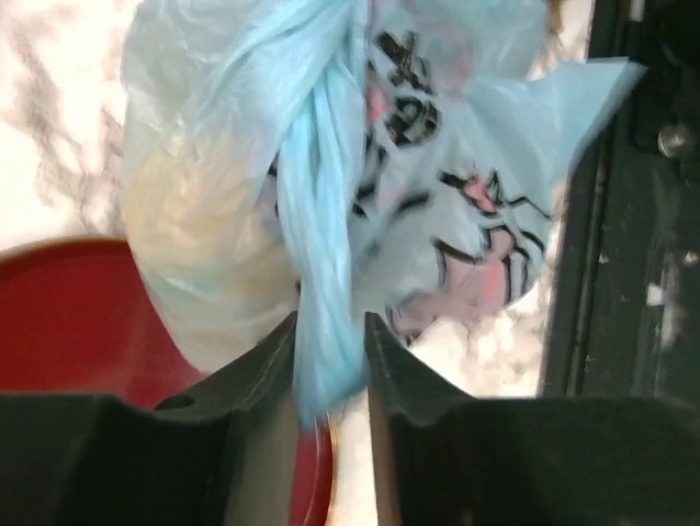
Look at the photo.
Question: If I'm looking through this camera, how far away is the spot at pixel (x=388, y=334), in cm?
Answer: 12.1

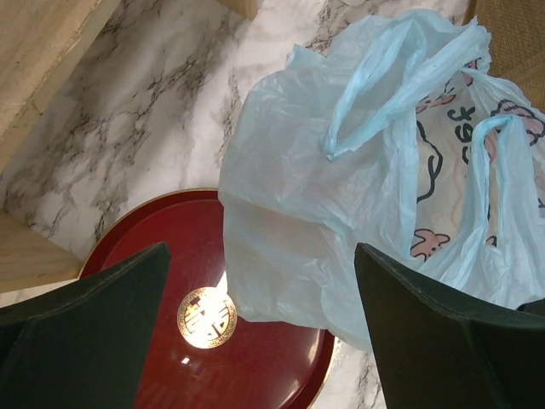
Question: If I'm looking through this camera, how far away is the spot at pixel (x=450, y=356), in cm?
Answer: 7.0

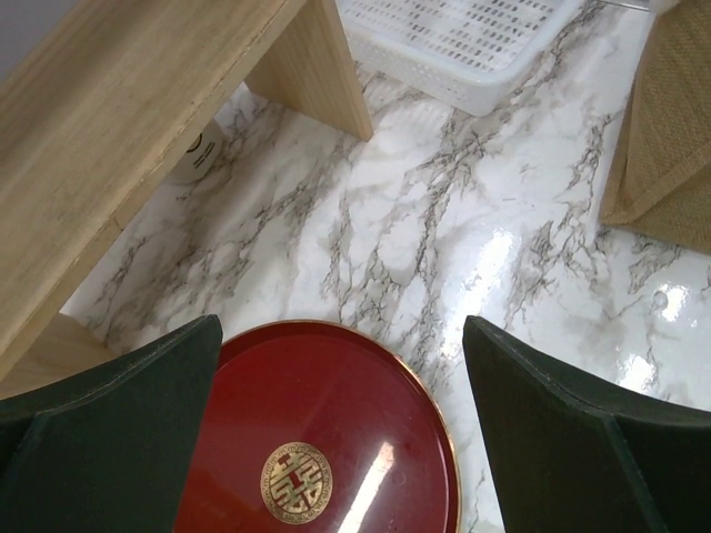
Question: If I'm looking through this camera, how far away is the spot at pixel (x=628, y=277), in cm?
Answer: 40.9

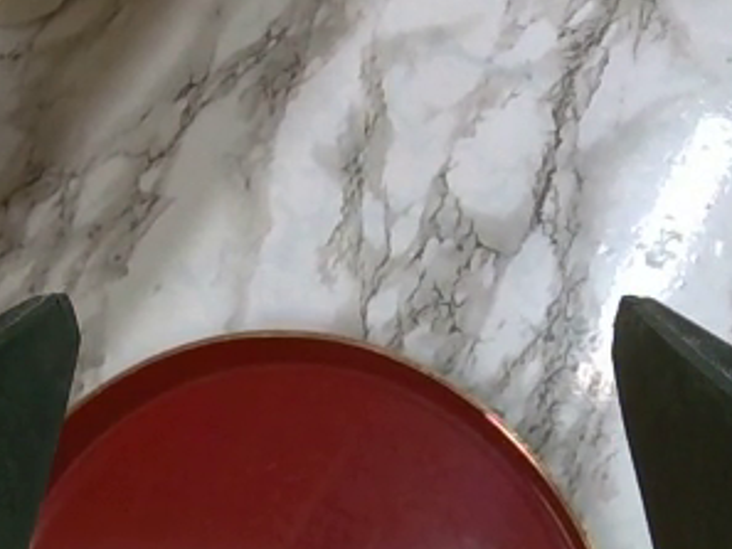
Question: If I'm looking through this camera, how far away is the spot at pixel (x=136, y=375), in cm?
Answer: 45.4

